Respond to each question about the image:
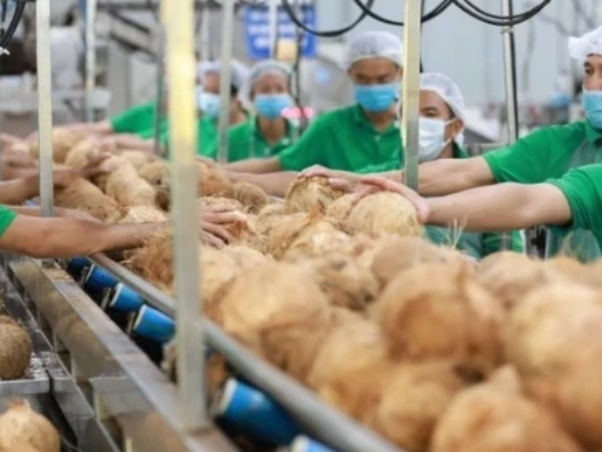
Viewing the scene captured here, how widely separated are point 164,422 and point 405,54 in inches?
69.9

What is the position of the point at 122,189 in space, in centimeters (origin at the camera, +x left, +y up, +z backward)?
(61, 12, -418)

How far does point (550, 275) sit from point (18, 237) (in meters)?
1.53

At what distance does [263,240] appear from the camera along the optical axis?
291cm

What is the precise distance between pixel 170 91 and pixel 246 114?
279 inches

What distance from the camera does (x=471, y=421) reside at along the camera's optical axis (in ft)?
4.70

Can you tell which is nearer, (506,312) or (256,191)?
(506,312)

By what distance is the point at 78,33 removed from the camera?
9543mm

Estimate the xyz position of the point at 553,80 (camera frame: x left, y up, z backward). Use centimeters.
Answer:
(-332, 191, -1609)

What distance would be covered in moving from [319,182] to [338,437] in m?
1.73

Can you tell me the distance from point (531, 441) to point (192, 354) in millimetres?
620

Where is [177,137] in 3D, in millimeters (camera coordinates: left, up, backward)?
(185, 132, -1822)

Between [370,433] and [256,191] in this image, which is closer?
[370,433]

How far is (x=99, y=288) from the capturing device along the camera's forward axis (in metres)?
3.11

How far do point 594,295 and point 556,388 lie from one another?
0.21m

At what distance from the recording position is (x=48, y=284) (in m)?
3.26

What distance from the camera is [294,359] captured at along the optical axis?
1.86 metres

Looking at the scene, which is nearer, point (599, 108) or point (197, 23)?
point (599, 108)

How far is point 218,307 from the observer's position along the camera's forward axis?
2.16 m

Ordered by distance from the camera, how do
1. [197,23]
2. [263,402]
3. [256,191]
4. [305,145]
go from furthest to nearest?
[197,23] > [305,145] > [256,191] > [263,402]

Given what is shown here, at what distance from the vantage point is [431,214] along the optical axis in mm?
3067

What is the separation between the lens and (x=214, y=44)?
10.7m

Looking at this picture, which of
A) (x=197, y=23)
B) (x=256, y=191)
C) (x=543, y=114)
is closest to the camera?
(x=256, y=191)
